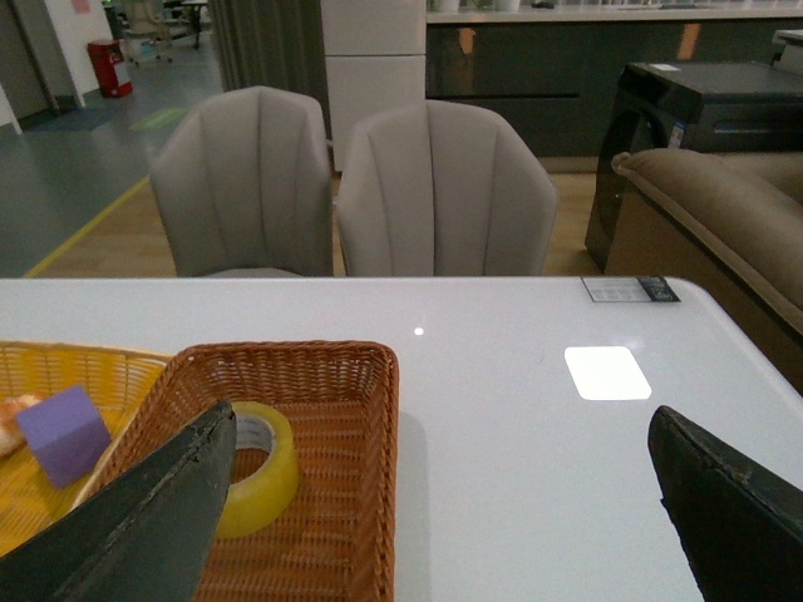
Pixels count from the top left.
| distance, fingertips to the tape | 358 millimetres |
